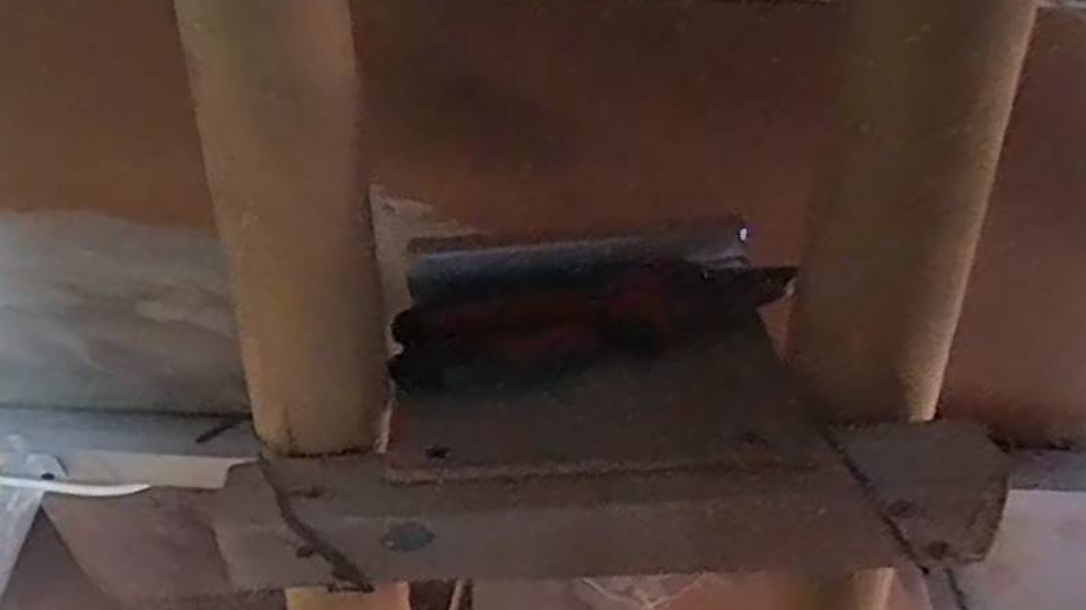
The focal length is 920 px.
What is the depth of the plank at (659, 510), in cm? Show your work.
Opposite edges: (211, 520), (1007, 490)
True size ≈ 33.4 cm
Apparent size = √((1007 − 211)² + (520 − 490)²) = 797 px
Depth = focal length × true size ÷ apparent size = 920 × 33.4 ÷ 797 = 38.6 cm
